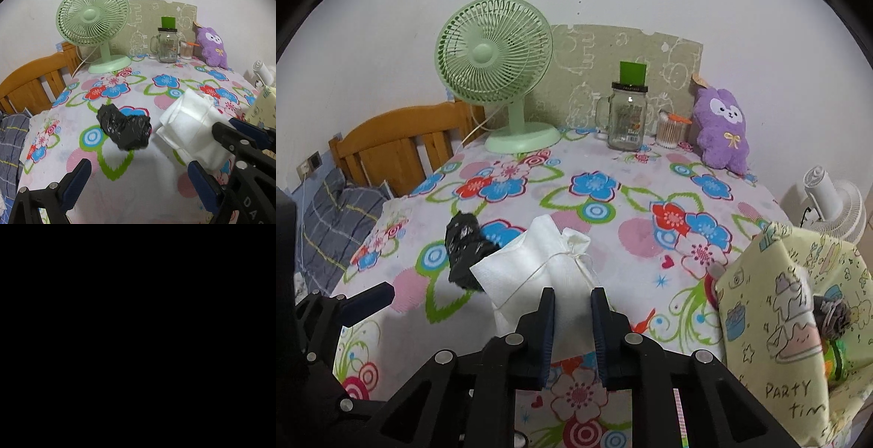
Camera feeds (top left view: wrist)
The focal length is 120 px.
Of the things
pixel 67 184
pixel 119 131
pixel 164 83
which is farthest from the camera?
pixel 164 83

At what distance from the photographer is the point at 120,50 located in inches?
20.88

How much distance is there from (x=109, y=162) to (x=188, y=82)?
0.950ft

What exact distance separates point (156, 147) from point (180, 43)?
1.629 feet

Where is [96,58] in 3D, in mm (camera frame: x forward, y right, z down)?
(535, -195, -260)

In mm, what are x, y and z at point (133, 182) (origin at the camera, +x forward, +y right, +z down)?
(139, -5, 88)

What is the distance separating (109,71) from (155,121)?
0.920 feet

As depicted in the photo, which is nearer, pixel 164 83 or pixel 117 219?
pixel 117 219

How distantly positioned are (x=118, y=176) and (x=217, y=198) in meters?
0.129

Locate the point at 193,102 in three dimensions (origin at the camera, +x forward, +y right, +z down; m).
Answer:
(0.123, 0.059, -0.011)

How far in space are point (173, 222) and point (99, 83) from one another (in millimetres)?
359

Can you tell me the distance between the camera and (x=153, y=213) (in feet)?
0.347

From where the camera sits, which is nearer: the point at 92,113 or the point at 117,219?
the point at 117,219

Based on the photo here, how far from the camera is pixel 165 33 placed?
374mm

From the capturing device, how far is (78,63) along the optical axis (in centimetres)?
51.0

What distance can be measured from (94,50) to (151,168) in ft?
1.334

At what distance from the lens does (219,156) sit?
0.315 ft

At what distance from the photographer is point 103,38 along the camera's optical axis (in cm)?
31.9

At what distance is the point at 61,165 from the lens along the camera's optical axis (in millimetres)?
158

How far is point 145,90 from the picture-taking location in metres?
0.295

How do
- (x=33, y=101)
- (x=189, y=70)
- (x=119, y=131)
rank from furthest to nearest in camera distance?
(x=33, y=101)
(x=189, y=70)
(x=119, y=131)

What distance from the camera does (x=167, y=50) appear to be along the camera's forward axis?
0.408 meters

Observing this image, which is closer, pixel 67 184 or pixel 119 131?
pixel 67 184
